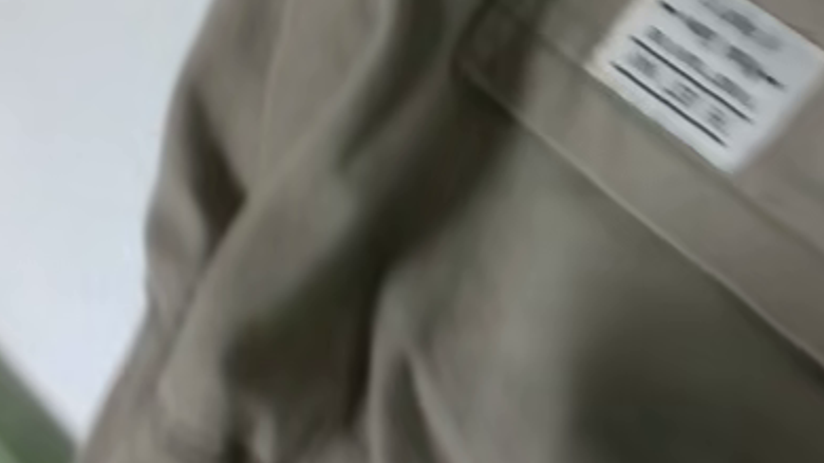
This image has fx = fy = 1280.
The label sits 0.218 m from the camera.
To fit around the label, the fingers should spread 0.035 m.
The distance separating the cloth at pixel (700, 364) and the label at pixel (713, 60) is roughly 0.052 m.
